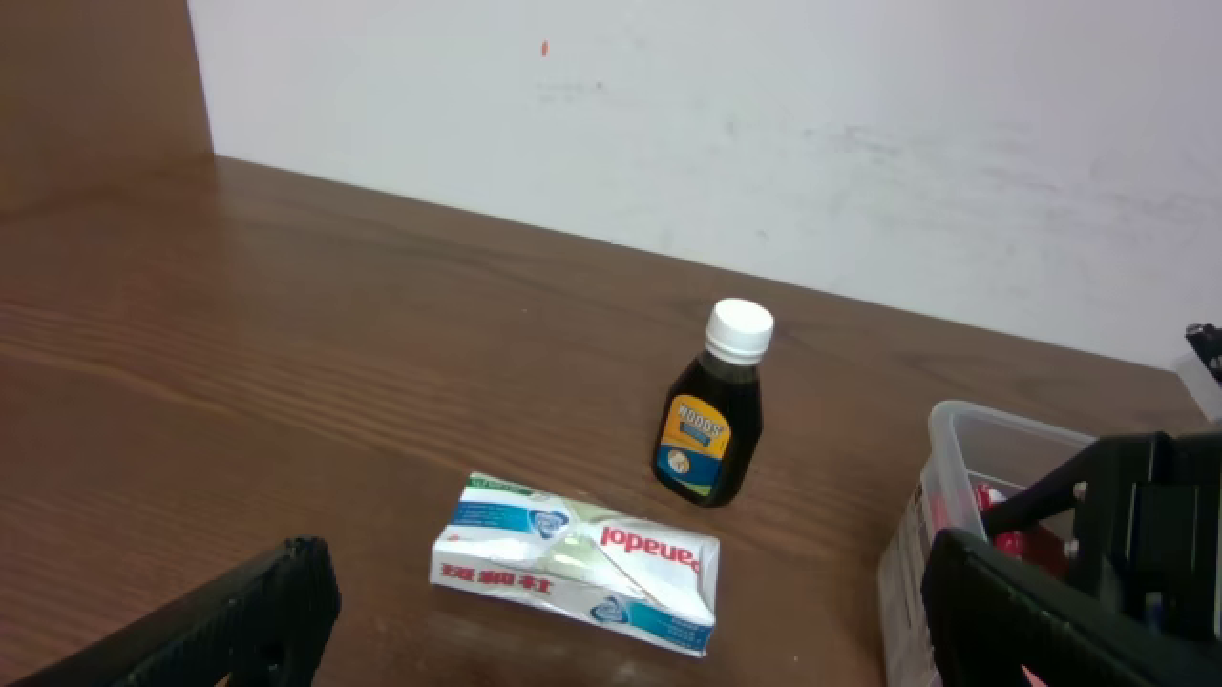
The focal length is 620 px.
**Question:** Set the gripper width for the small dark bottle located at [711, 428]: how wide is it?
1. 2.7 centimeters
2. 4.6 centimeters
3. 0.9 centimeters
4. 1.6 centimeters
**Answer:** 2.

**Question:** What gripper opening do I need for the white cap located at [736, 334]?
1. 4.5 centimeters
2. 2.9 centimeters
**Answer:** 2.

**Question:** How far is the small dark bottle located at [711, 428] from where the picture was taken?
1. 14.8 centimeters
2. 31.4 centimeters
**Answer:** 2.

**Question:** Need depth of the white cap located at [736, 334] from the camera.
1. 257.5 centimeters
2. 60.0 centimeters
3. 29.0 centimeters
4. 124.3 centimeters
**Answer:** 3.

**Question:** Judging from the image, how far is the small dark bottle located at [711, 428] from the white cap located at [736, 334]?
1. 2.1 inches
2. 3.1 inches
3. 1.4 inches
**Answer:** 1.

